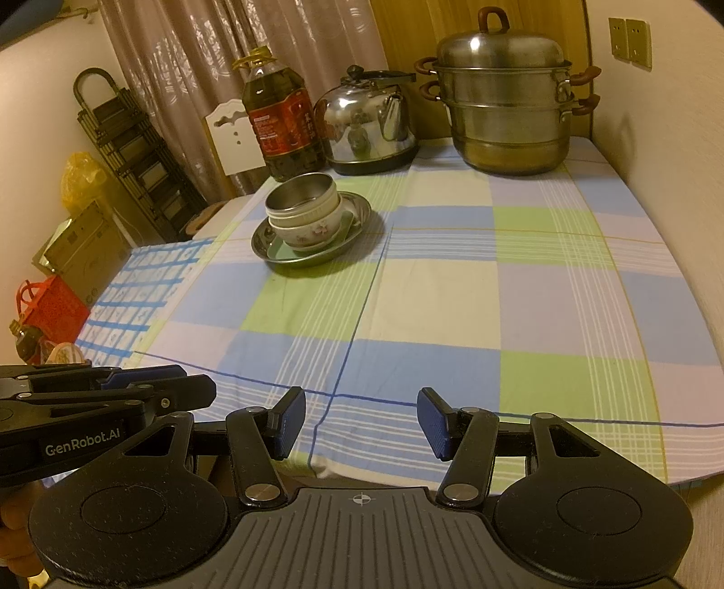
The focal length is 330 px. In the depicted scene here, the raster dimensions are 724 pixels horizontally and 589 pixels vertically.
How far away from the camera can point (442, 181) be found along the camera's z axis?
2.038ft

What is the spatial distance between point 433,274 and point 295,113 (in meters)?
0.538

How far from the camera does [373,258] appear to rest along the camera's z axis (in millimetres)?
509

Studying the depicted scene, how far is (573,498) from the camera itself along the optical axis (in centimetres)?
4.9

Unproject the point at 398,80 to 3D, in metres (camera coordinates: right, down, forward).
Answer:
(0.083, -0.510, 0.614)

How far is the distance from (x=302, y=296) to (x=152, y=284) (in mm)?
1098

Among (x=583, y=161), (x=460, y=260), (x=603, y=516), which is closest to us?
(x=603, y=516)

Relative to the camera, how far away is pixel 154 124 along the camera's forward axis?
1.849 metres

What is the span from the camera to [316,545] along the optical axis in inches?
1.74

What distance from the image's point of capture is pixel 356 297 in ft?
1.507

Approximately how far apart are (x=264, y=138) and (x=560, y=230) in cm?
67.3

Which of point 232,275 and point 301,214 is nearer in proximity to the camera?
point 301,214

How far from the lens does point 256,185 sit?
2.039 m

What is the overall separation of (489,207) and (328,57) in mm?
1445

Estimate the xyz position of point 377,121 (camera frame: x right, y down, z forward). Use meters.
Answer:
(0.036, -0.407, 0.636)

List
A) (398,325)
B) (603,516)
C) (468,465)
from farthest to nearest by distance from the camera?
1. (398,325)
2. (468,465)
3. (603,516)

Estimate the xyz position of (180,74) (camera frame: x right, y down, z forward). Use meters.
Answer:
(-1.122, -1.487, 1.488)

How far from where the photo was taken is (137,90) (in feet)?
5.361

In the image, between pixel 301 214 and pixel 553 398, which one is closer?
pixel 553 398

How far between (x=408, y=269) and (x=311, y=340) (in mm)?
166

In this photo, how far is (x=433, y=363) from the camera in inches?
13.92

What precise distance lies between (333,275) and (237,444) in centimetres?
43.9

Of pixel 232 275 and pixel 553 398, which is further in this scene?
pixel 232 275
